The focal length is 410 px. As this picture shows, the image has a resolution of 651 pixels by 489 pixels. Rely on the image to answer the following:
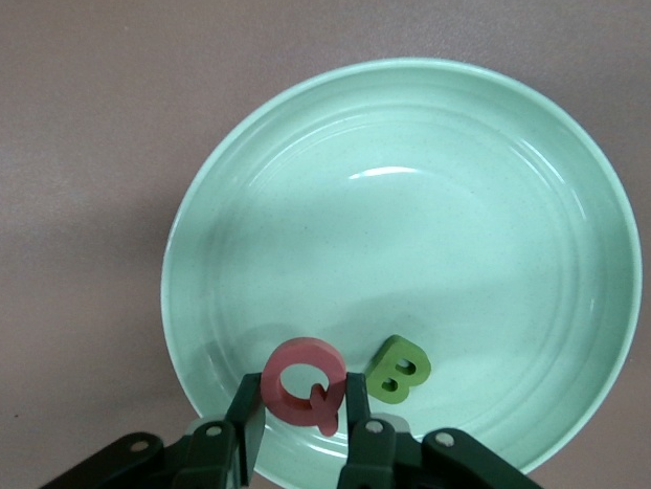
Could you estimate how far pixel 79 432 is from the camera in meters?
0.21

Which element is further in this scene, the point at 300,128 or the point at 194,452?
the point at 300,128

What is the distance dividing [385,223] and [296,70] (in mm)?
76

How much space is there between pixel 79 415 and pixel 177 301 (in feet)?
0.32

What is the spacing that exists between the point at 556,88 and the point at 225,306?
0.570ft

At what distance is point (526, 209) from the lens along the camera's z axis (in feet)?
0.58

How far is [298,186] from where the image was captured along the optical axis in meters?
0.18

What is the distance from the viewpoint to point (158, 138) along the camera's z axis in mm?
177

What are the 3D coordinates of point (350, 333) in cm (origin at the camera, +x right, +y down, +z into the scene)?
(1.2, 4.2, 19.3)

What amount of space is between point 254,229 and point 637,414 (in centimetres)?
21.5

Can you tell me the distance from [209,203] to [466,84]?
0.11 m

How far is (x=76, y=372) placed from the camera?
0.659 ft

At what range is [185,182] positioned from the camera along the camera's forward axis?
0.18 metres

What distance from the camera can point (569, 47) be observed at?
0.17 meters

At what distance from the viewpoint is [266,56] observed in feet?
0.56

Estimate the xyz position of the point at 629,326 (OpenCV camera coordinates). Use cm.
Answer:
(12.7, 3.4, 16.6)

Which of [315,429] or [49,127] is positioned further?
[315,429]

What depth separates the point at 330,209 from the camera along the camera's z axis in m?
0.18

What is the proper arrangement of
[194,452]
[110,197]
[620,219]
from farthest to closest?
[110,197]
[620,219]
[194,452]

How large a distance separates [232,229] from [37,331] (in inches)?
4.41

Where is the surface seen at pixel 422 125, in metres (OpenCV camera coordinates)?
(0.041, -0.050, 0.170)

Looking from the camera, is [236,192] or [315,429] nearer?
[236,192]

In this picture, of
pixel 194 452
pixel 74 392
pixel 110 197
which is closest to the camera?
pixel 194 452
